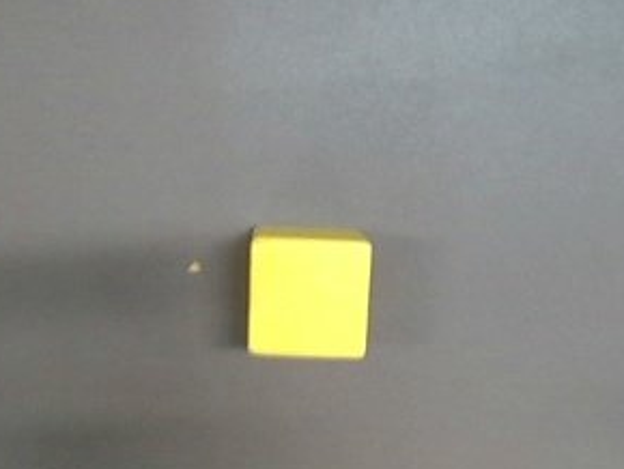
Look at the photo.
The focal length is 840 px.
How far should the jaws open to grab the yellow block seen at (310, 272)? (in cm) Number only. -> 4.8
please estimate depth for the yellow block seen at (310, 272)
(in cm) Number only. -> 33.5
